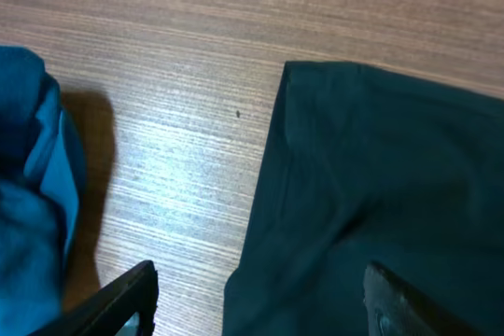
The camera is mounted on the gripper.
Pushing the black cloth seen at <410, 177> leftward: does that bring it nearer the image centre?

Yes.

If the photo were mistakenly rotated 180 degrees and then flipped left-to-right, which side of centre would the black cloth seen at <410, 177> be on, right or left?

Right.

